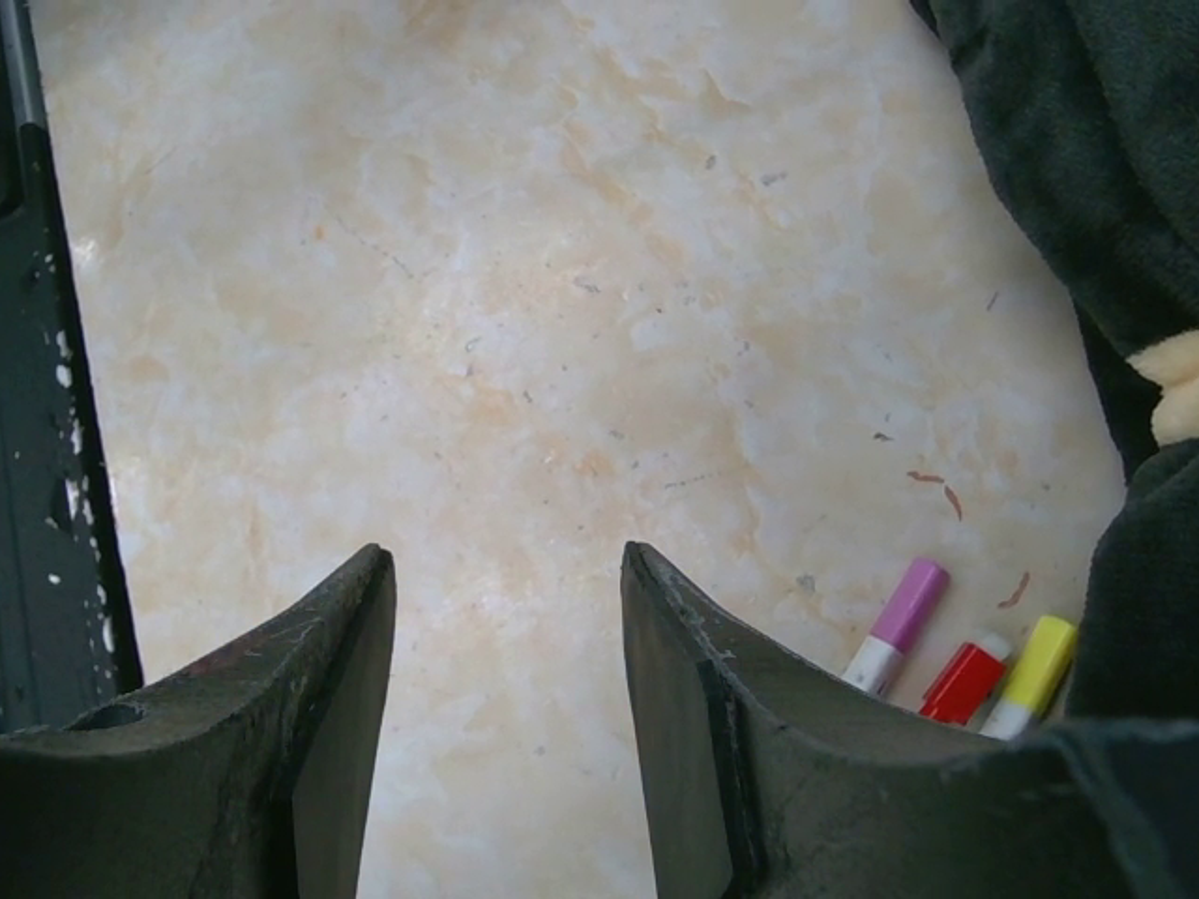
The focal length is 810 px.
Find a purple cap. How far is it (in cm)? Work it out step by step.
Pixel: (924, 581)
Edge pixels: (887, 643), (936, 562)
Size in the image = √((936 − 887)² + (643 − 562)²) = 95 px
Real size ≈ 3.0 cm
Distance from the camera = focal length × real size ÷ size in the image = 810 × 3.0 ÷ 95 = 25.6 cm
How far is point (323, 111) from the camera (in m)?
0.370
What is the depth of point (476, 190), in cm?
34.2
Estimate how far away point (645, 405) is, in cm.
30.5
